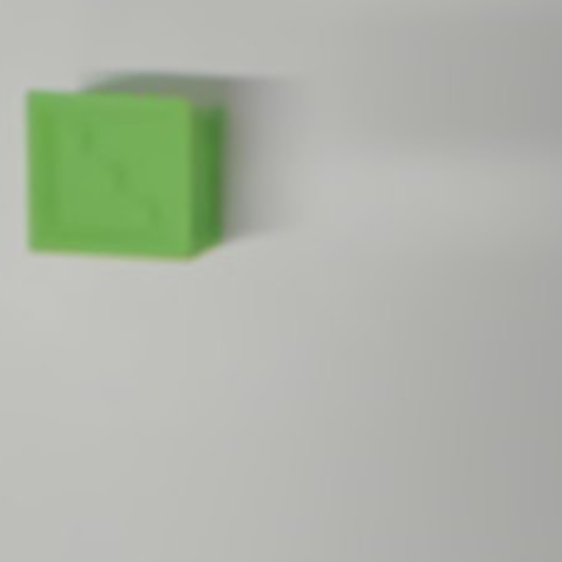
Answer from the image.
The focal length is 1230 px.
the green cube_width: 7 cm
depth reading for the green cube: 42 cm
